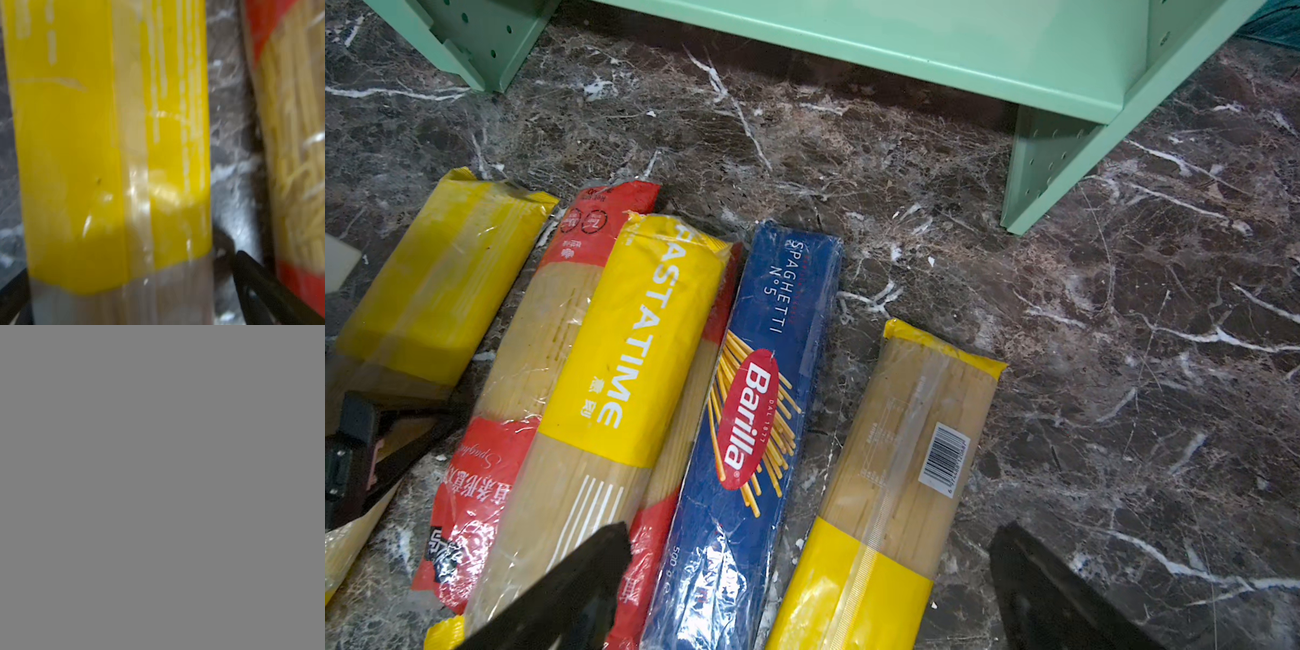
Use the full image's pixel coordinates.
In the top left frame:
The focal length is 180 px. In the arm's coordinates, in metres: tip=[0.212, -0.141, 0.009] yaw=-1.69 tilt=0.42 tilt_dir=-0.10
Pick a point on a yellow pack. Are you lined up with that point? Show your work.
Yellow pack: pixel (109, 141)
Spot straight below the gripper: (140, 262)
Gap right in the picture ≈ -0.010 m
Gap up in the picture ≈ 0.057 m
Picture right, in the arm's axes = (cos(yaw), sin(yaw)) = (cos(-1.69), sin(-1.69)) = (-0.119, -0.993)
Picture up, in the arm's axes = (-sin(yaw), cos(yaw)) = (0.993, -0.119)
Move = gap right * picture right + gap up * picture up = -0.010 * (-0.119, -0.993) + 0.057 * (0.993, -0.119) = (0.058, 0.003) m
Goal = tip + move = (0.212, -0.141) + (0.058, 0.003) = (0.270, -0.138) m
Length of the move = sqrt(0.058^2 + 0.003^2) = 0.058 m
Lined up (within 0.02 m)? 0.058 >= 0.02, so no
